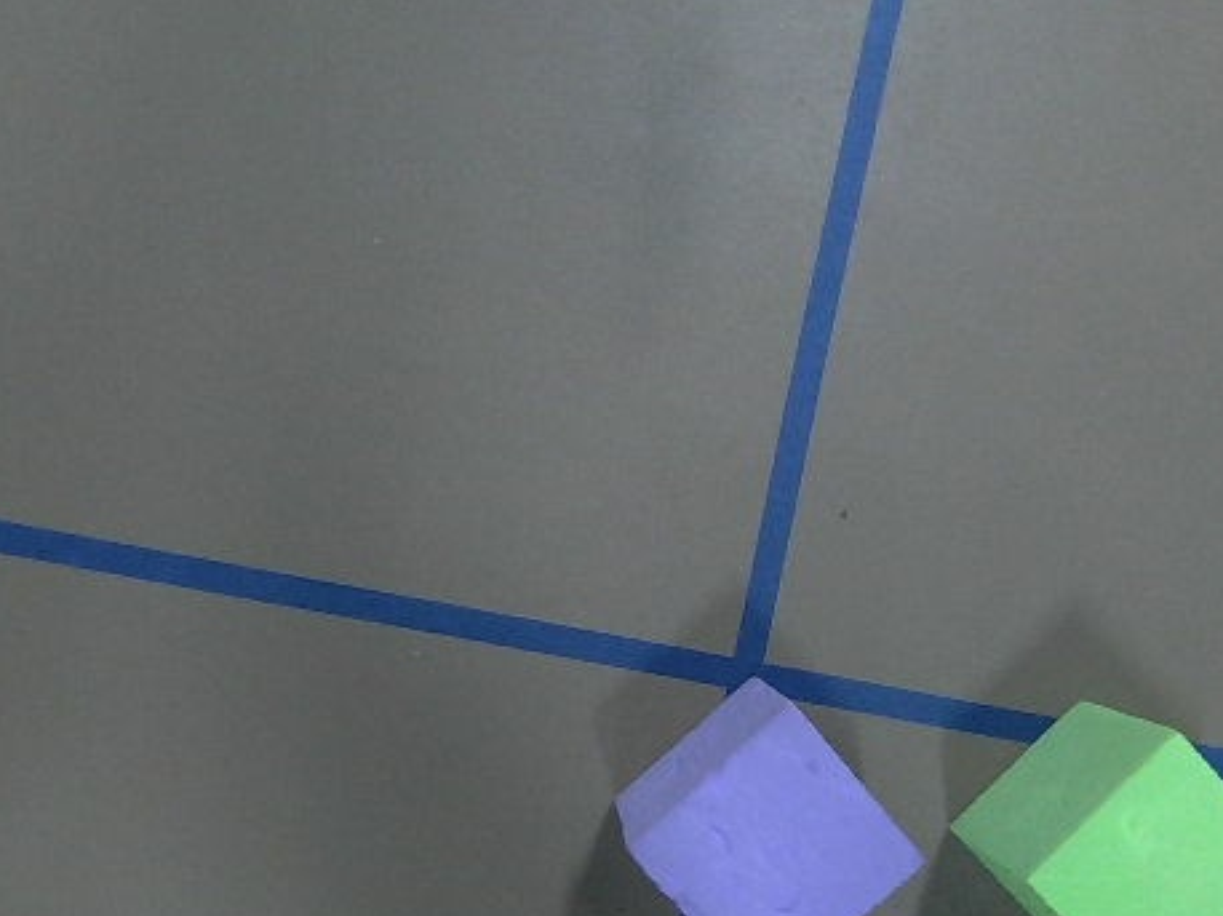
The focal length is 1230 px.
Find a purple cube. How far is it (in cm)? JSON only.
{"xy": [749, 823], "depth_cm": 33.6}
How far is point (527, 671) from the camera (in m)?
0.388
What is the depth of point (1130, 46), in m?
0.398
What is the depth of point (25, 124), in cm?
37.3
